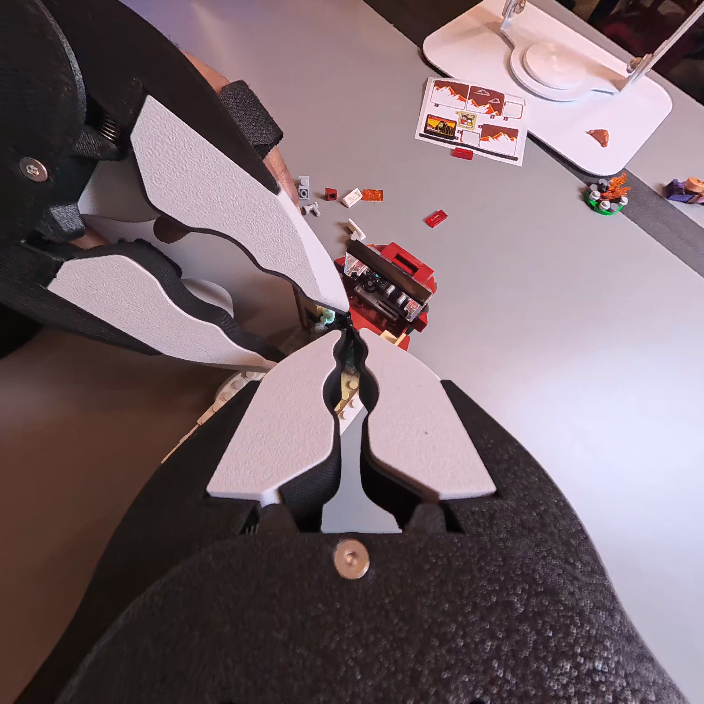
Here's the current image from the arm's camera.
camera range to pixel (693, 657) ... 16.2 cm
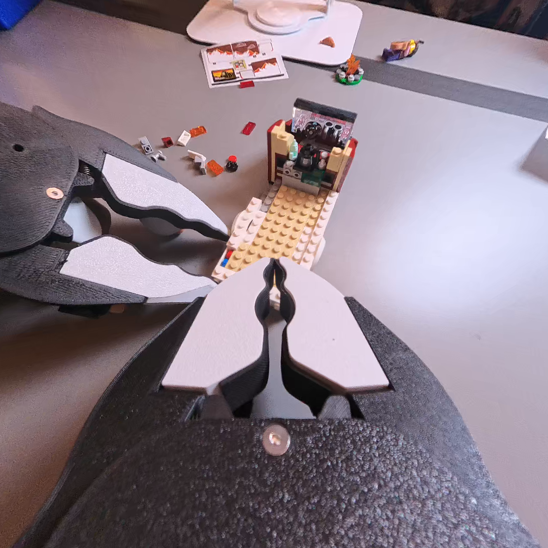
camera range to the sticker sheet seen at (243, 64) ... 30.0 cm
